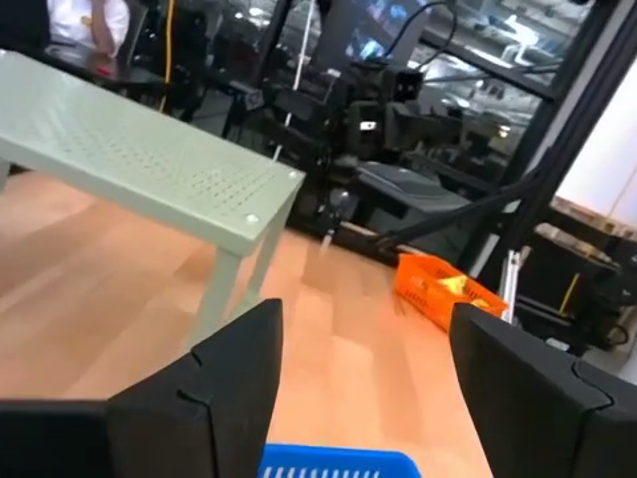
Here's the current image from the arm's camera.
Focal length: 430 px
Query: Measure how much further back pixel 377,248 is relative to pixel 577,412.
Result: About 76.7 cm
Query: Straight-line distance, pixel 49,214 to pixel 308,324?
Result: About 35.9 cm
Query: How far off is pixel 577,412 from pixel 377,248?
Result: About 77.1 cm
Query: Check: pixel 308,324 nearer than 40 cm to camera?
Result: No
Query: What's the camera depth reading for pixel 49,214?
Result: About 54.7 cm
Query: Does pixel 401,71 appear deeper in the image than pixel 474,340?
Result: Yes
